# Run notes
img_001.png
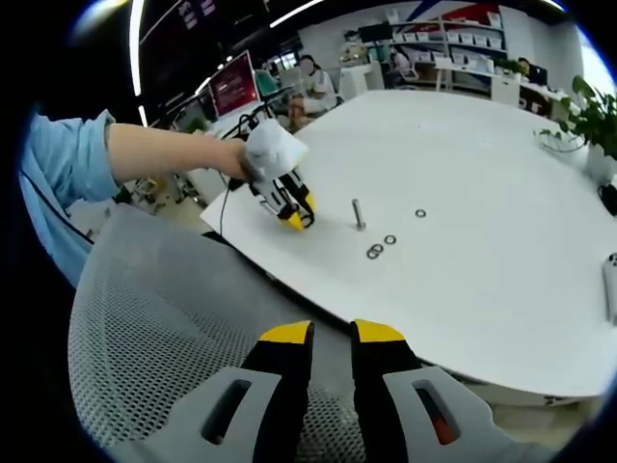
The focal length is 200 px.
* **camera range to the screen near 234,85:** 65.0 centimetres
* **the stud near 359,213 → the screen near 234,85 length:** 80.9 centimetres
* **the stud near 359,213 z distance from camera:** 31.2 centimetres
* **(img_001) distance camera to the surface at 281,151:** 23.5 centimetres
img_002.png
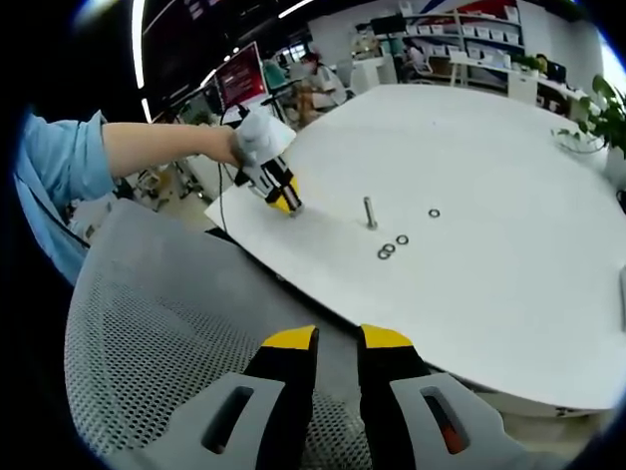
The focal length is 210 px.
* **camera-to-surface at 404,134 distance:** 49.5 centimetres
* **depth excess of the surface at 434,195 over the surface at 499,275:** 13.1 centimetres
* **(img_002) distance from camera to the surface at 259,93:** 65.5 centimetres
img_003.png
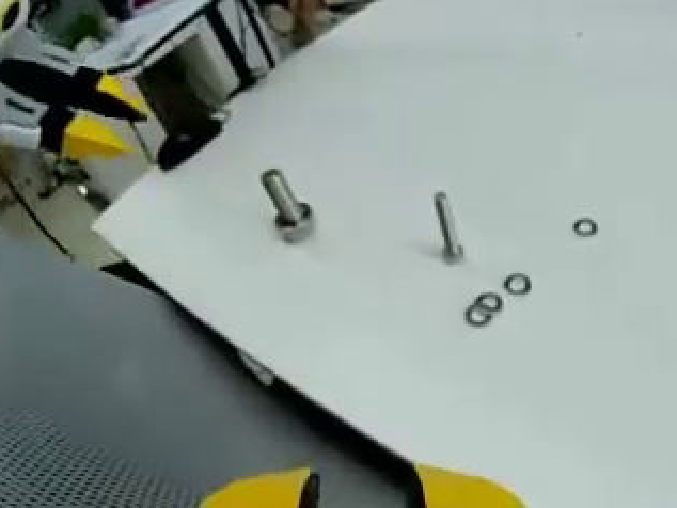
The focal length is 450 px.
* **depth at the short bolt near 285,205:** 38.9 centimetres
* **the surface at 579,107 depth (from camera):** 41.1 centimetres
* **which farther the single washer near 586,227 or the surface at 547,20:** the surface at 547,20
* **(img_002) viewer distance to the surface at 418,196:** 33.6 centimetres
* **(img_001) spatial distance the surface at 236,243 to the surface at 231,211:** 14.2 centimetres
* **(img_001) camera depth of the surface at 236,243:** 42.0 centimetres
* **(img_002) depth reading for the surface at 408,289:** 24.1 centimetres
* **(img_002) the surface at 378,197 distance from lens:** 37.1 centimetres
